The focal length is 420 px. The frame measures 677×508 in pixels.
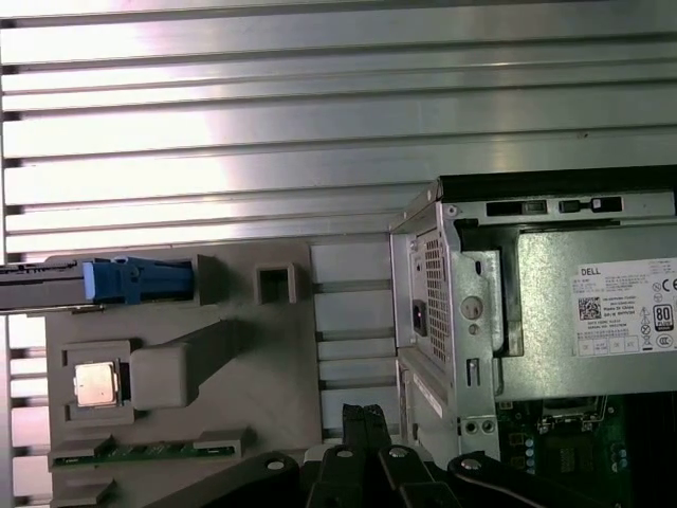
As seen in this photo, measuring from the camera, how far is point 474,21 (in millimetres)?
353

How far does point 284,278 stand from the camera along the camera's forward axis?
12.94 inches

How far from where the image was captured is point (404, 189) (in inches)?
13.74

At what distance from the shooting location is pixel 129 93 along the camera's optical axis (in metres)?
0.350

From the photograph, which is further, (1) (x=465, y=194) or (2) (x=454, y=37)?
(2) (x=454, y=37)

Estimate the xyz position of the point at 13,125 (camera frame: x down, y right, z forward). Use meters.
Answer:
(-0.112, -0.274, 0.348)

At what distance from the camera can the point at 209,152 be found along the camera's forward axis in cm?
34.9

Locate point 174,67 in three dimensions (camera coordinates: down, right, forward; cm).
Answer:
(-16.2, -13.9, 35.1)

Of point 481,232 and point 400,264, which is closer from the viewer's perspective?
point 481,232

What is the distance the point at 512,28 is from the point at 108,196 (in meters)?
0.370

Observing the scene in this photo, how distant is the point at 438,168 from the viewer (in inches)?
13.77

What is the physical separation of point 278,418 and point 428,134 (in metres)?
0.264

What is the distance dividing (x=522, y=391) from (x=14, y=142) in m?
0.421

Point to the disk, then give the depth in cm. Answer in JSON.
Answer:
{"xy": [62, 285], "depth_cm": 18.8}

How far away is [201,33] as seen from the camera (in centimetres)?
35.1

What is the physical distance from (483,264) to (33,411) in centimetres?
37.2

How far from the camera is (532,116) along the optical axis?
352mm

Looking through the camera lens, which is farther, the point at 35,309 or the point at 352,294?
the point at 352,294
